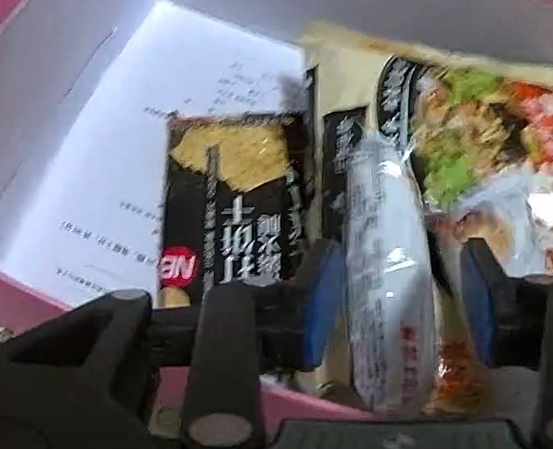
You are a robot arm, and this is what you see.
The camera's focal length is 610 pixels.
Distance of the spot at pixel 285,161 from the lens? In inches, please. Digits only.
10.4
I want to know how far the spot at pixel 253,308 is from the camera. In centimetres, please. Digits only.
10.0
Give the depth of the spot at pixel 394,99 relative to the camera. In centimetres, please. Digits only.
24.3
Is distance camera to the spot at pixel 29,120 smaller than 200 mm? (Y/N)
N
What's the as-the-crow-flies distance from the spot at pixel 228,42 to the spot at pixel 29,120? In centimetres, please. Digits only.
12.8
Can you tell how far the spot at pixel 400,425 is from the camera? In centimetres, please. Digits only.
6.5
